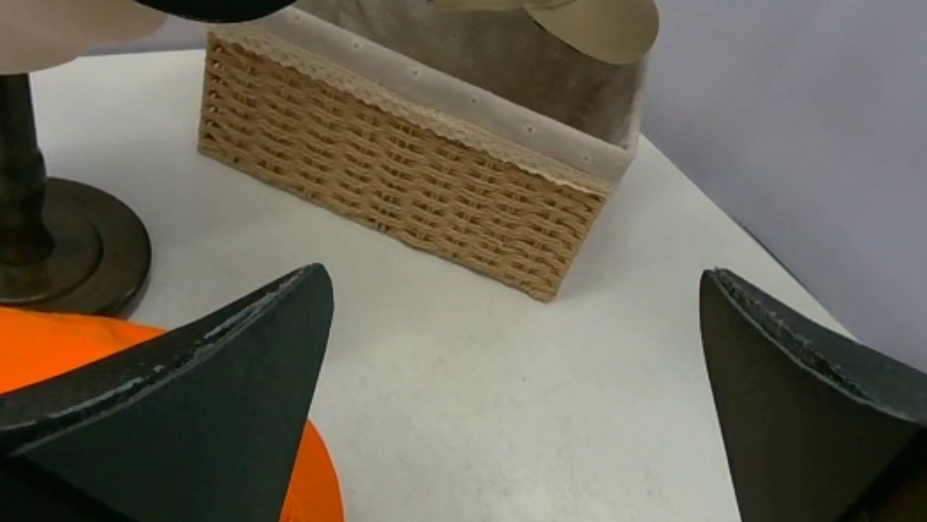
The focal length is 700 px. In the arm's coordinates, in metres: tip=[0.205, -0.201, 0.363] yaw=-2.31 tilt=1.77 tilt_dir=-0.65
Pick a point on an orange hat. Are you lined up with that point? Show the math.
Orange hat: at (29, 350)
Where the gripper would land, going straight down: below the image
Offset right in the image ~ -0.116 m
Offset up in the image ~ 0.022 m
Image right, in the arm's axes = (cos(yaw), sin(yaw)) = (cos(-2.31), sin(-2.31)) = (-0.674, -0.739)
Image up, in the arm's axes = (-sin(yaw), cos(yaw)) = (0.739, -0.674)
Move = offset right * image right + offset up * image up = -0.116 * (-0.674, -0.739) + 0.022 * (0.739, -0.674) = (0.094, 0.071) m
Goal = tip + move = (0.205, -0.201) + (0.094, 0.071) = (0.299, -0.130) m
Distance to move = sqrt(0.094**2 + 0.071**2) = 0.118 m
Lined up (within 0.02 m)? 0.118 >= 0.02, so no
